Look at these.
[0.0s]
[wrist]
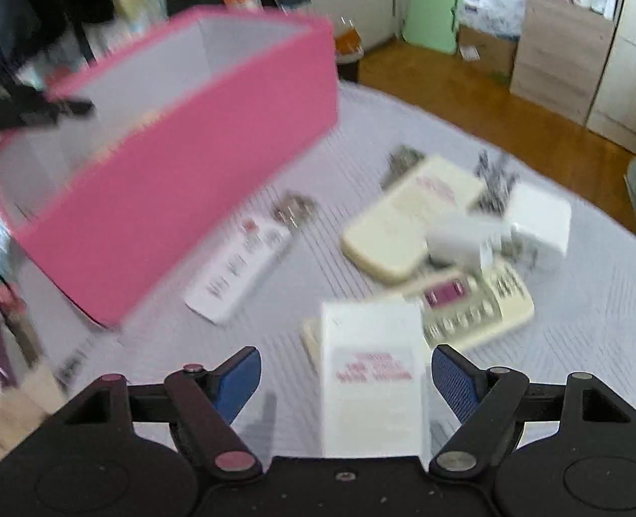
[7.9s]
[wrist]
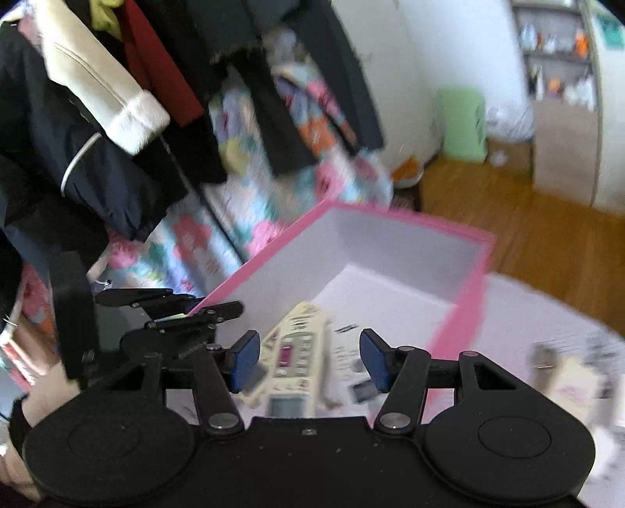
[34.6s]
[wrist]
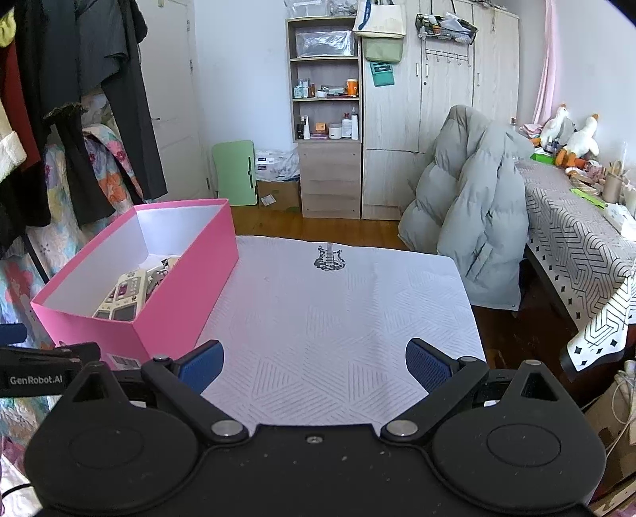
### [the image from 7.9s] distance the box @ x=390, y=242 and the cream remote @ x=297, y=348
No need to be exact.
approximately 157 mm

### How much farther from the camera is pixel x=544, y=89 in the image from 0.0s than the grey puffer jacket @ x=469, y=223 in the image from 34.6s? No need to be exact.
764 mm

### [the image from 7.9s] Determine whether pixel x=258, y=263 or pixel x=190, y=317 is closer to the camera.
pixel x=190, y=317

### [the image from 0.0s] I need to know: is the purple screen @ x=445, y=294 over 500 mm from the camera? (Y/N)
N

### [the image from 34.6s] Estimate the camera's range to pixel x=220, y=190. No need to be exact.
approximately 2578 mm

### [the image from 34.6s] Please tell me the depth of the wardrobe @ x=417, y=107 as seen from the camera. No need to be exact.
approximately 1668 mm

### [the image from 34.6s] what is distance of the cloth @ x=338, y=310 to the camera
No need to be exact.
approximately 407 mm

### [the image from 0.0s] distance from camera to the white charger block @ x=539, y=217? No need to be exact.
approximately 241 mm

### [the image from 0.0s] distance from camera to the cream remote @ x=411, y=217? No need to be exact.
approximately 262 mm

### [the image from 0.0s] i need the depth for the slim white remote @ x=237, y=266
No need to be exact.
approximately 269 mm

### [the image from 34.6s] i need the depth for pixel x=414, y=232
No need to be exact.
approximately 1110 mm

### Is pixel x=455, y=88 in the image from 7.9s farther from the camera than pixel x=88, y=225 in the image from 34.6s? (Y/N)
Y

